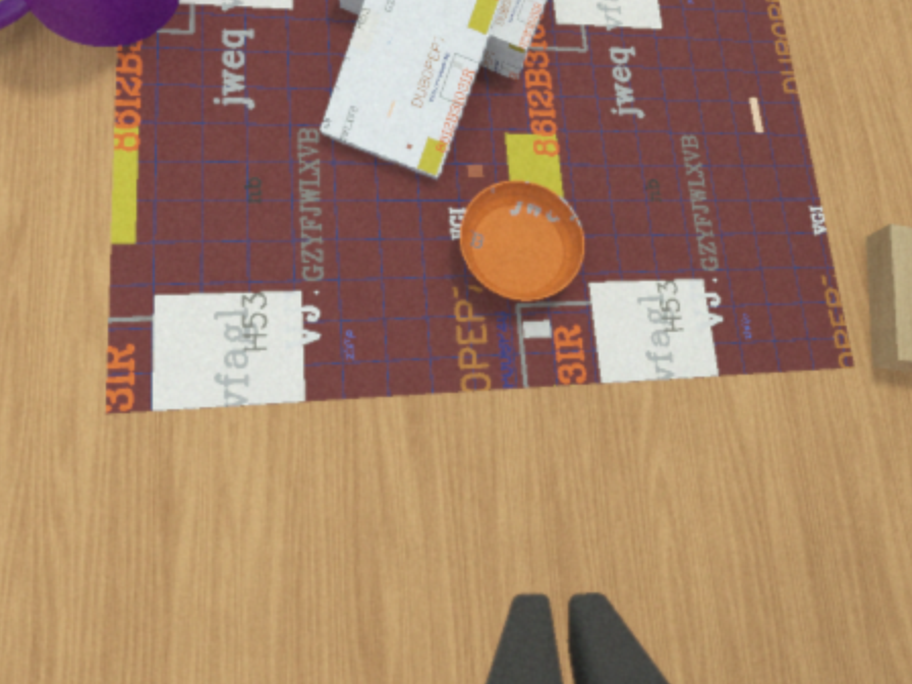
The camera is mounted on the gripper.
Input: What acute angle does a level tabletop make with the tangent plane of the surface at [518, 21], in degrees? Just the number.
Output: 0
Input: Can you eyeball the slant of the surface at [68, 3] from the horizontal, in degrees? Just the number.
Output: 88
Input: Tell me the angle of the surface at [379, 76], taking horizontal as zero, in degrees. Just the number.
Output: 18
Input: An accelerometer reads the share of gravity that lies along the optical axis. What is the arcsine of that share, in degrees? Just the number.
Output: 75
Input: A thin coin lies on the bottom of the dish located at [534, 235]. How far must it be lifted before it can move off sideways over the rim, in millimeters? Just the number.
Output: 13
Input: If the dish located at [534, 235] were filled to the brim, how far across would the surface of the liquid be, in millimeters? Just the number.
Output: 68
